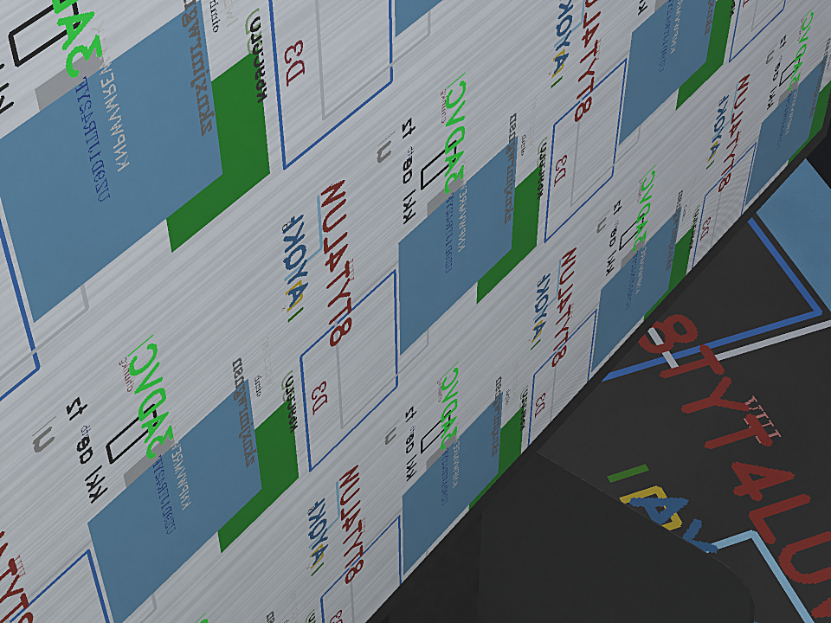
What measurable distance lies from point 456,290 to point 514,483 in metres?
0.24

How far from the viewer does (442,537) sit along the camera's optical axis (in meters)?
0.54

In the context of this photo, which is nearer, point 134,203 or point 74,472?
point 134,203

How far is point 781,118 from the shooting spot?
62.8cm

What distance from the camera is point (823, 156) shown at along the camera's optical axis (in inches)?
86.35

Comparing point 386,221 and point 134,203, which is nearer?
point 134,203

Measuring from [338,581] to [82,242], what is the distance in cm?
20.6

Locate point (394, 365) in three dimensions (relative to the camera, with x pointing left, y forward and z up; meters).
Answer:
(0.006, 0.445, -0.015)

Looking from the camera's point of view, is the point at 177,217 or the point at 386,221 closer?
the point at 177,217

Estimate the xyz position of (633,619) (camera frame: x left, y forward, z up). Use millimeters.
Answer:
(-87, 639, -123)

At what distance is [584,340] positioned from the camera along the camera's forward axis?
1.846ft

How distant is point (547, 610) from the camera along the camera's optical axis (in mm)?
642

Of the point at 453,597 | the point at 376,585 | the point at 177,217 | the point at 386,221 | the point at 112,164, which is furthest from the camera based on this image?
the point at 453,597

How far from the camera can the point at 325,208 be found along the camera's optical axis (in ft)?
1.23

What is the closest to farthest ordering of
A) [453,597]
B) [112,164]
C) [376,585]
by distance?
[112,164], [376,585], [453,597]

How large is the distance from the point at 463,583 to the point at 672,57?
221mm

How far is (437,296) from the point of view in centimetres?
44.7

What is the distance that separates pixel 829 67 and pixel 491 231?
0.25 m

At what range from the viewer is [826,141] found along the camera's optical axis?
221.4cm

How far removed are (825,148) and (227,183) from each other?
1.97 meters

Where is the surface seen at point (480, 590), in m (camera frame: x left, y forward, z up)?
(-0.026, 0.649, -0.113)

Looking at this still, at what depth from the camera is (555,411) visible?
1.879ft

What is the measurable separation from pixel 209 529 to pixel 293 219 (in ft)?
0.29
